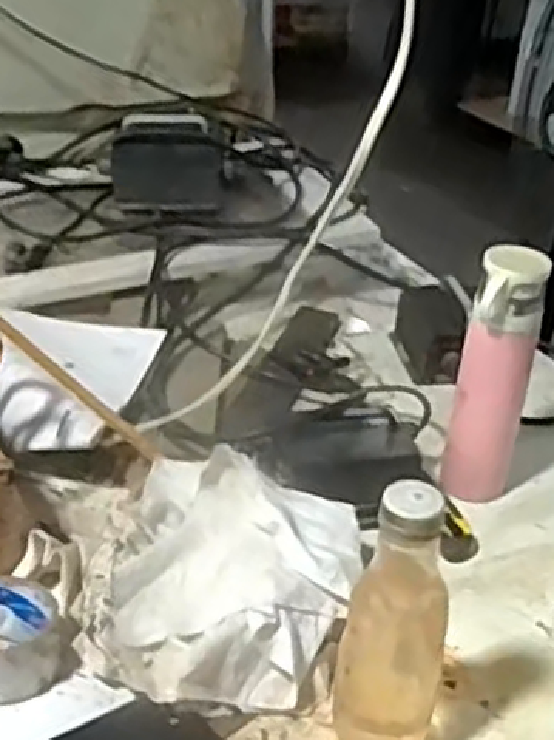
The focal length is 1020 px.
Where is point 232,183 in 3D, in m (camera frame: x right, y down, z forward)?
(-0.054, -0.228, 1.363)

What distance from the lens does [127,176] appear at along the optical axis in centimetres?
133.9

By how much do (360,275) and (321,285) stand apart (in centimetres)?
6.6

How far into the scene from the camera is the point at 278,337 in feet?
4.27

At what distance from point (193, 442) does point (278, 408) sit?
0.497 ft

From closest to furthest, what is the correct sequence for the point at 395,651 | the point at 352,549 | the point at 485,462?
the point at 395,651 < the point at 352,549 < the point at 485,462

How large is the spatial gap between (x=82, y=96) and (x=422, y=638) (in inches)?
47.18

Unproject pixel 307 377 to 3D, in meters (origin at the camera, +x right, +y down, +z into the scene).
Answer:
(0.036, 0.011, 1.167)

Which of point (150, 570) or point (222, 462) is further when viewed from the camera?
point (222, 462)

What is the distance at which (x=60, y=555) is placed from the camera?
84.7cm

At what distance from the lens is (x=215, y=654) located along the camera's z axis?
0.73 m

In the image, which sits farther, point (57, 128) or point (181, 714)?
point (57, 128)

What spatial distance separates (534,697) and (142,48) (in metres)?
1.23

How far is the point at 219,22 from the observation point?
5.685 ft

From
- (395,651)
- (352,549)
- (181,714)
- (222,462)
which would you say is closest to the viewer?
(395,651)

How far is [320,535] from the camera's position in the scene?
81.2 centimetres

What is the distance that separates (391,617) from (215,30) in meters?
1.28

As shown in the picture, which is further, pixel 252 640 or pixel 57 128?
pixel 57 128

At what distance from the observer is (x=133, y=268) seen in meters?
1.25

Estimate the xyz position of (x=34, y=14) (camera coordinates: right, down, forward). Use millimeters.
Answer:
(-343, -497, 1620)

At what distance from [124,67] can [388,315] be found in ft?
2.01

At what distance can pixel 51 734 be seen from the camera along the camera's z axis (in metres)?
0.73

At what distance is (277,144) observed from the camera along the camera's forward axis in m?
1.47
